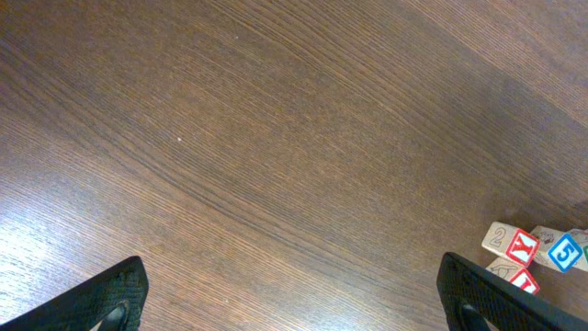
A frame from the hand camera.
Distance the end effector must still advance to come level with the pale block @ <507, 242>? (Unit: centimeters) about 15.6 cm
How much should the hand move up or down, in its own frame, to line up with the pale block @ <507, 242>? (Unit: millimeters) down by 121 mm
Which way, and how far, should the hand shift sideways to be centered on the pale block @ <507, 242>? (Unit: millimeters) right by 209 mm
